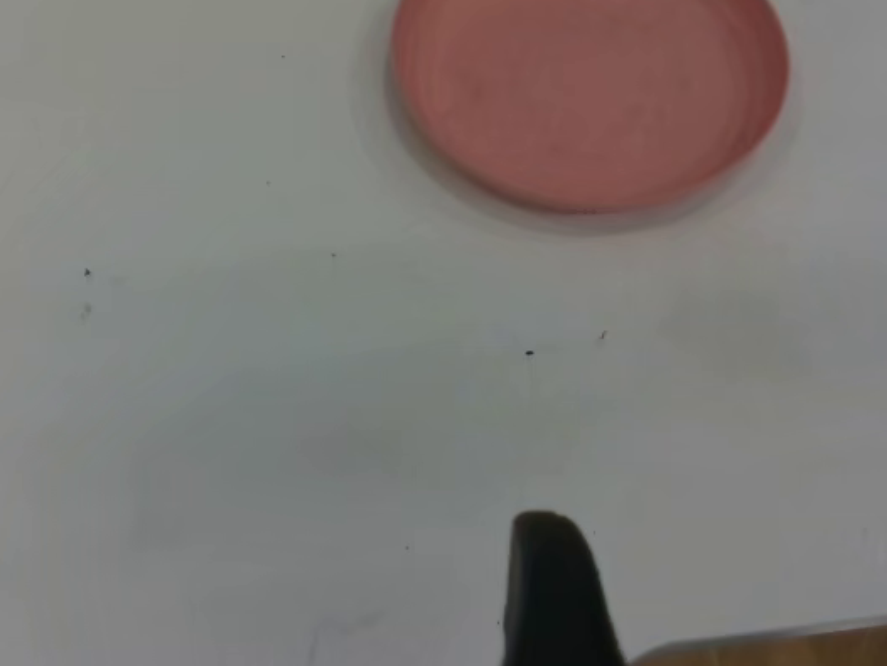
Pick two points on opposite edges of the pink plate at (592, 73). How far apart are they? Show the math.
Real span ≈ 19.5 cm
Opposite edges: (395, 73), (788, 73)
Span in the image = 788 - 395 = 393 px
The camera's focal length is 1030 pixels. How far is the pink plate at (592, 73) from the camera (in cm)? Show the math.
Depth = focal length · real span / span in the image = 1030 · 19.5 / 393 = 51.1 cm
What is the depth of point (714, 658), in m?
0.41
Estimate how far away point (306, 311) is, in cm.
47.5
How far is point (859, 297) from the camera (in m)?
0.48
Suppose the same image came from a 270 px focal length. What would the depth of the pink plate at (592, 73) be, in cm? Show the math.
Depth = focal length · real span / span in the image = 270 · 19.5 / 393 = 13.4 cm
